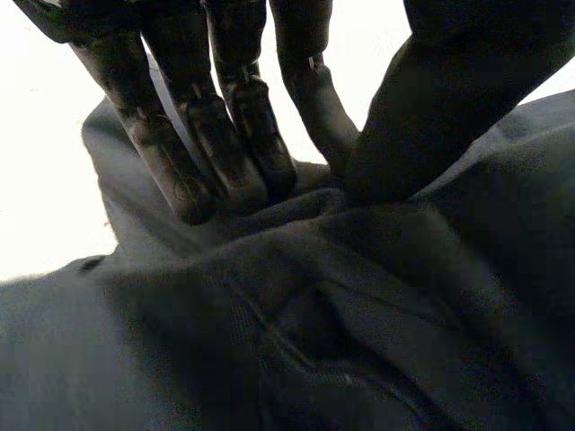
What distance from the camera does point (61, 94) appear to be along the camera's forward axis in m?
0.400

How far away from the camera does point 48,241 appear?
15.39 inches

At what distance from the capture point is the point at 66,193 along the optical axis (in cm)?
40.0

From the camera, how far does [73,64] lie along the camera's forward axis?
407mm

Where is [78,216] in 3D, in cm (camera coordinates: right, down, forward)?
(-24.3, -0.2, 40.6)

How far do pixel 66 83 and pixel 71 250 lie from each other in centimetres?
19.3

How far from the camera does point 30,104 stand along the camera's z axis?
0.386 meters

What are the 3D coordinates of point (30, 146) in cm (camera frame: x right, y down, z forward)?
(-28.4, -7.9, 38.5)

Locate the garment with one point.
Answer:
(359,314)

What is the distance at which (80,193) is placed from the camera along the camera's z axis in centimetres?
40.7

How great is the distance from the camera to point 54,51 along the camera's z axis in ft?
1.306

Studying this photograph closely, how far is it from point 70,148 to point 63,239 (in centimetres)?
10.5

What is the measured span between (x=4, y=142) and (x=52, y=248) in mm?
123

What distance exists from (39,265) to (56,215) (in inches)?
2.28

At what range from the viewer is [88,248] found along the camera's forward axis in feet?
1.345
